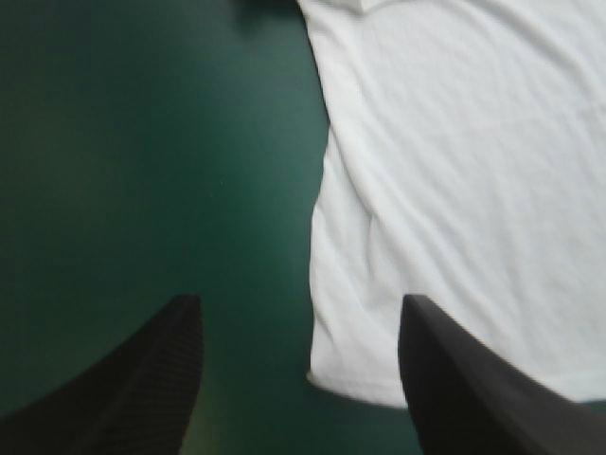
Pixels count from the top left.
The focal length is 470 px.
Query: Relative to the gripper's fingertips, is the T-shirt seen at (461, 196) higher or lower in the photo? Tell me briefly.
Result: In the photo, the T-shirt seen at (461, 196) appears higher than the gripper's fingertips.
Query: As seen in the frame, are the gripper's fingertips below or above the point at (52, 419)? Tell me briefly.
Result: The gripper's fingertips appear above the point at (52, 419) in the frame.
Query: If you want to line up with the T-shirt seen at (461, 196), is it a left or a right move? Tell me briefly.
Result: right
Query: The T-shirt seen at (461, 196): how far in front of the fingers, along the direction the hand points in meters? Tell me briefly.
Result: Close to 0.235 m.
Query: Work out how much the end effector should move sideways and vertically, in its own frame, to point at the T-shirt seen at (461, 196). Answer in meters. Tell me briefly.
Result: Move 0.124 m to the right and 0.050 m down.
